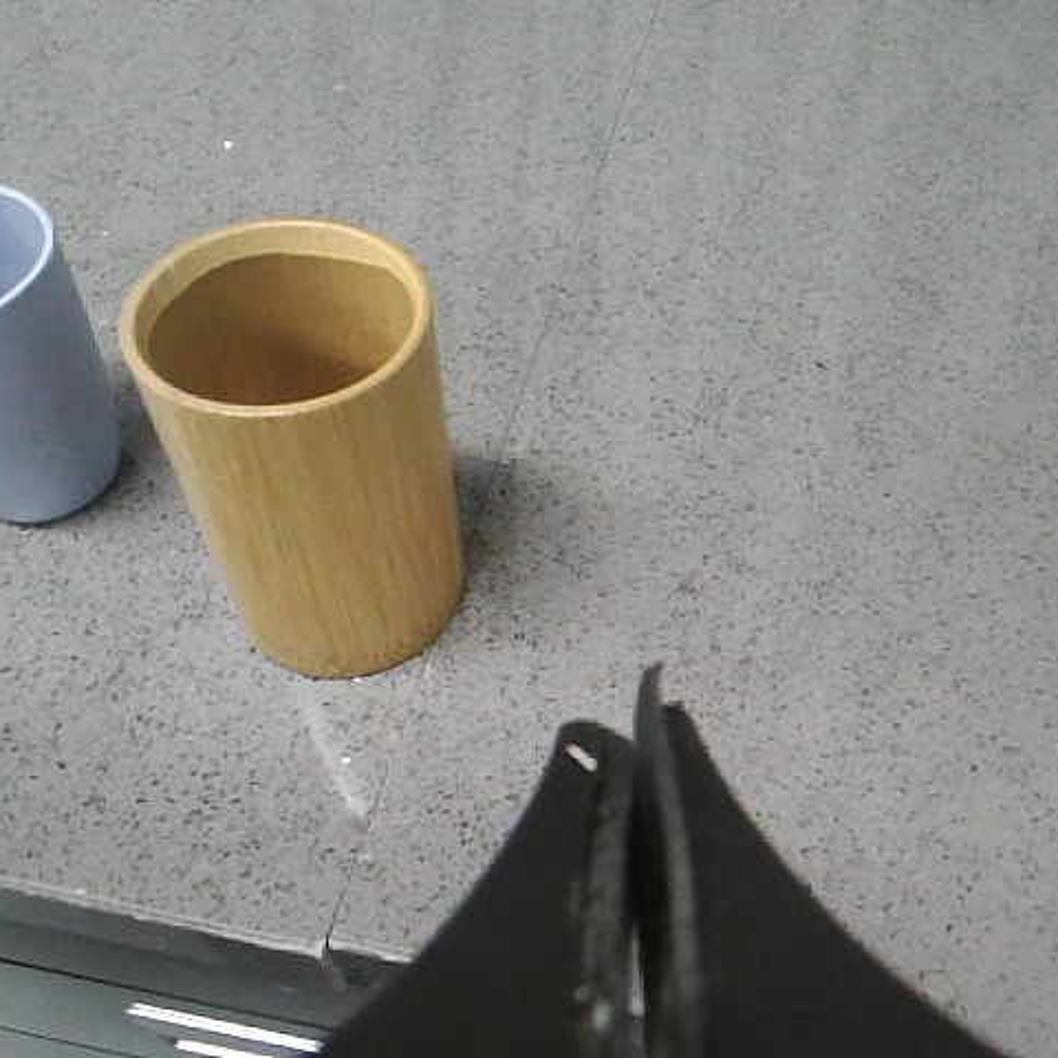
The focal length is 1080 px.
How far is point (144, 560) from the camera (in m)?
0.400
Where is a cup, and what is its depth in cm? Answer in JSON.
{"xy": [14, 424], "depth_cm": 36.0}
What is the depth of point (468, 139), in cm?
57.4
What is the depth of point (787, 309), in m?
0.496
